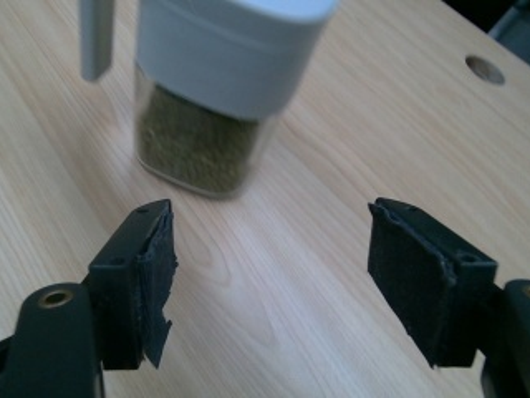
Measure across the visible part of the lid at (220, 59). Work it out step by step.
True span: about 7.1 cm
Edges: (138, 59), (307, 59)
Span in pixels = 307 - 138 = 169 px
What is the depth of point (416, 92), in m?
0.334
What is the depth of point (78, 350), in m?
0.054
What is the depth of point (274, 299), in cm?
18.7
